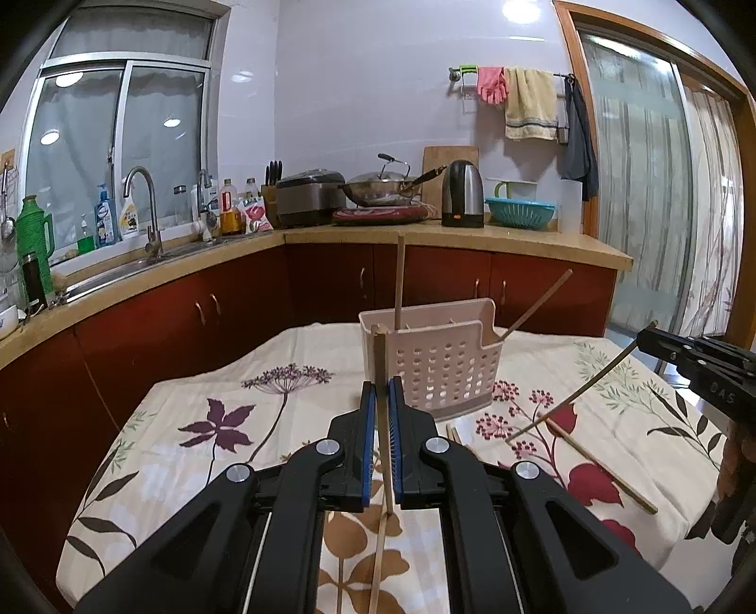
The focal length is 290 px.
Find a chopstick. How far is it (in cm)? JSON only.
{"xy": [562, 278], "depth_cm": 28.9}
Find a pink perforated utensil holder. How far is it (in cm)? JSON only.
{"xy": [444, 353], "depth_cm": 33.3}
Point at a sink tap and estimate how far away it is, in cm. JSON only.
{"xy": [153, 248], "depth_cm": 85.2}
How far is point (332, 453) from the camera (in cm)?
7.3
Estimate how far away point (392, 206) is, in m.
1.036
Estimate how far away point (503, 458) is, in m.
0.301
